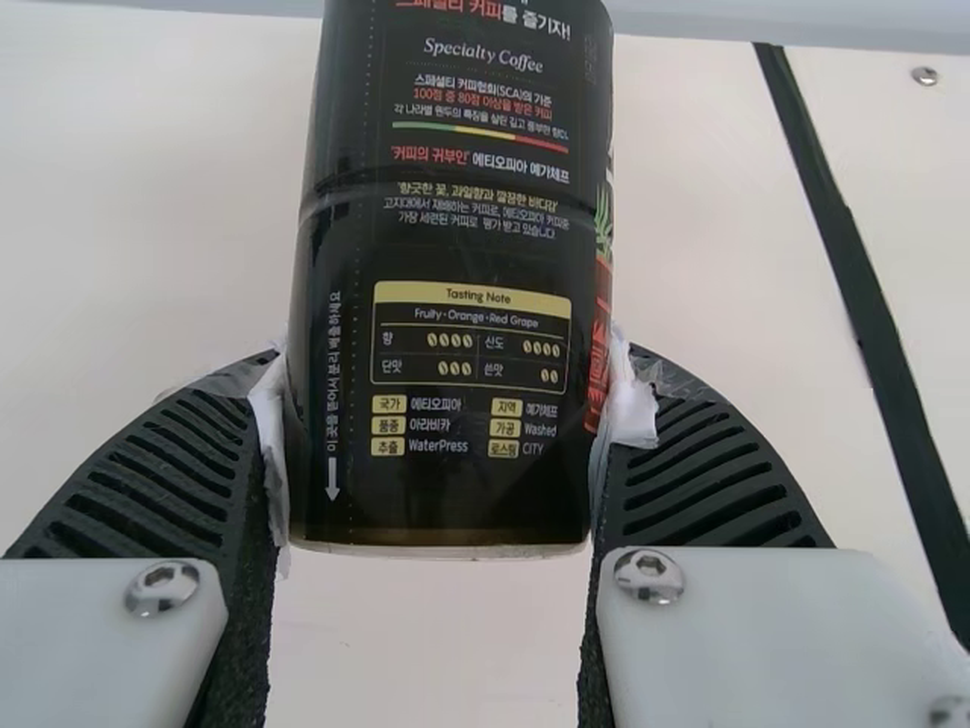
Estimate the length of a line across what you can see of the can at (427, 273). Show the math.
Physical span ≈ 5.4 cm
Edge pixels: (296, 272), (611, 275)
Span in the image = sqrt((611 - 296)^2 + (275 - 272)^2) = 315 px
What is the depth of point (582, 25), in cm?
10.4
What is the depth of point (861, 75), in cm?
32.0
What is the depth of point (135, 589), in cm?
6.2
